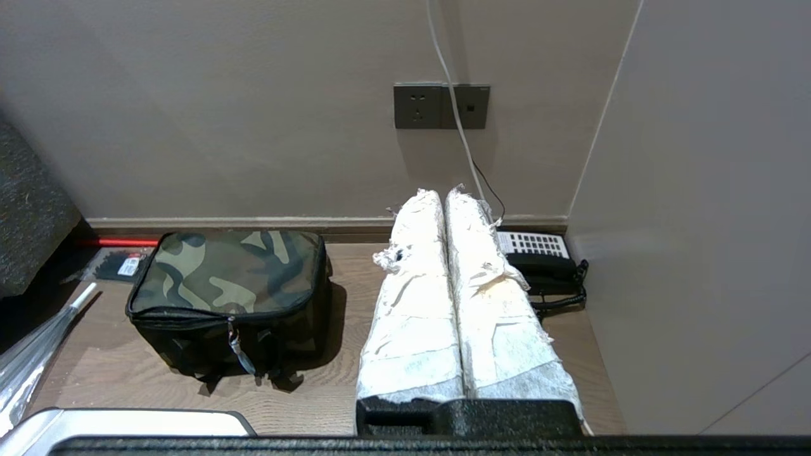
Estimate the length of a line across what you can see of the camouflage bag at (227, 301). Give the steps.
Actual size ≈ 26.3 cm
Edge pixels: (226, 368), (230, 230)
Apparent size = √((230 - 226)² + (368 - 230)²) = 138 px
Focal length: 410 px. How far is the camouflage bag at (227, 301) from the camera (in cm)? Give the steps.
Distance = focal length × actual size / apparent size = 410 × 26.3 / 138 = 78.1 cm
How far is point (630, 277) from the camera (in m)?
0.69
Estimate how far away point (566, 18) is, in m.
0.66
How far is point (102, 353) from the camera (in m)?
0.82
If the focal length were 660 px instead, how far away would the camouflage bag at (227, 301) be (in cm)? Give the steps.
Distance = focal length × actual size / apparent size = 660 × 26.3 / 138 = 125.8 cm
